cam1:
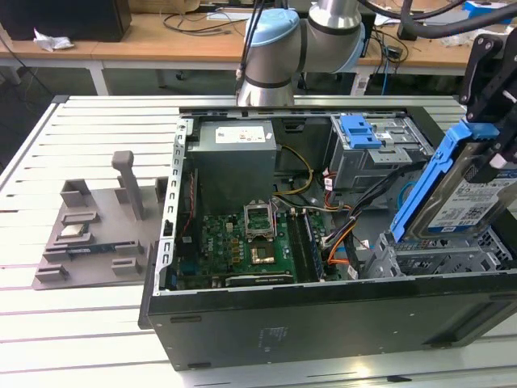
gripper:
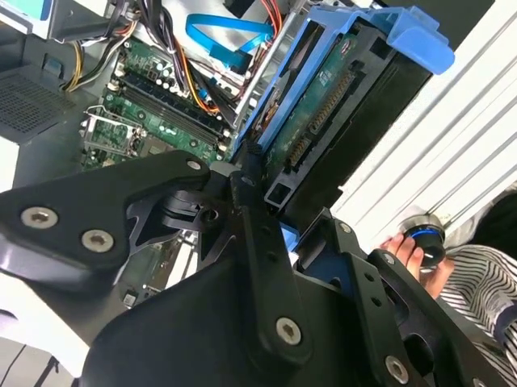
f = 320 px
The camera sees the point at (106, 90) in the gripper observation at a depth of 399 mm.
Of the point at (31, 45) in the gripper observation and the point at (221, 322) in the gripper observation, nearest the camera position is the point at (221, 322) in the gripper observation.
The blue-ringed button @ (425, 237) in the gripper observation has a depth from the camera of 463 mm.
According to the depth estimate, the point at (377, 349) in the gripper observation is 68 mm from the camera.
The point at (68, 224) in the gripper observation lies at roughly 66 mm from the camera.
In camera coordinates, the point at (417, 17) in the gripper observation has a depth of 93 mm.
